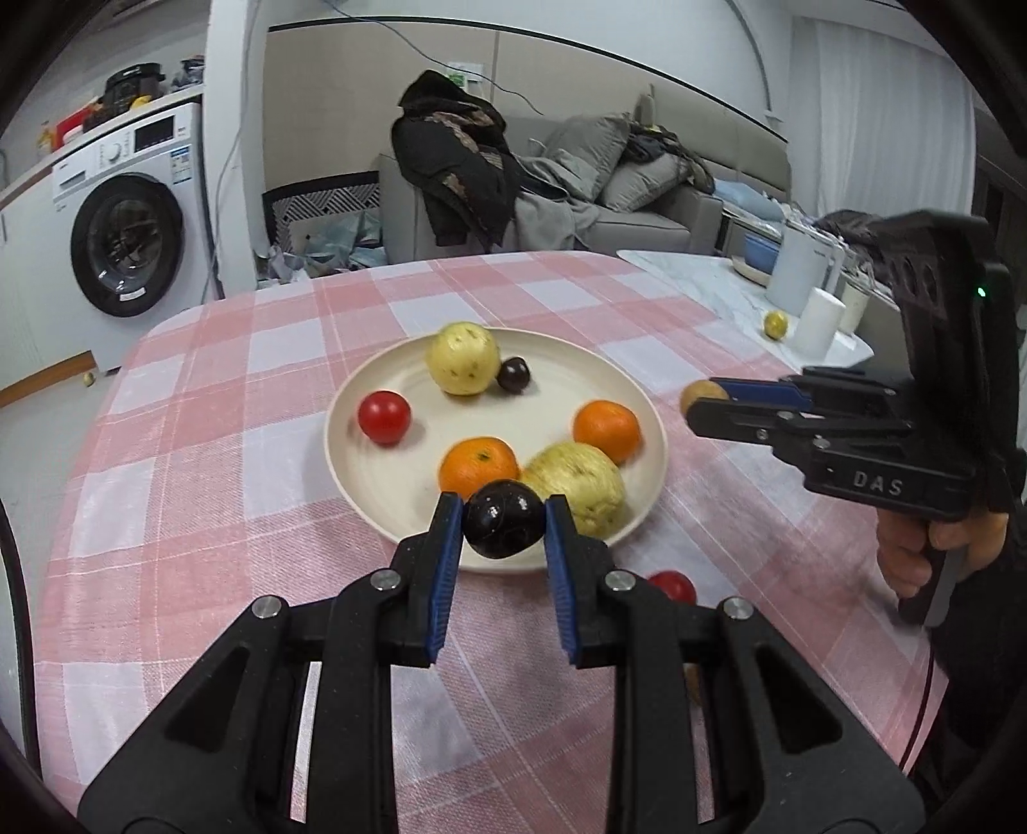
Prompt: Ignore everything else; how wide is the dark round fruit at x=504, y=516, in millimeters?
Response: 25 millimeters

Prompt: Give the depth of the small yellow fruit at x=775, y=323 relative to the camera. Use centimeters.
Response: The small yellow fruit at x=775, y=323 sits about 60 centimeters away.

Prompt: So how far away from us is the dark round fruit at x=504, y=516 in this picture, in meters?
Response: Approximately 0.11 meters.

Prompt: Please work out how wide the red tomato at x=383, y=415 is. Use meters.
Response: About 0.03 meters, judging by the image.

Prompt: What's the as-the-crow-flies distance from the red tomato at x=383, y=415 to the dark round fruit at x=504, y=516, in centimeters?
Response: Straight line: 13 centimeters.

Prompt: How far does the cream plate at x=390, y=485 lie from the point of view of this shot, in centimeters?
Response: Roughly 20 centimeters.

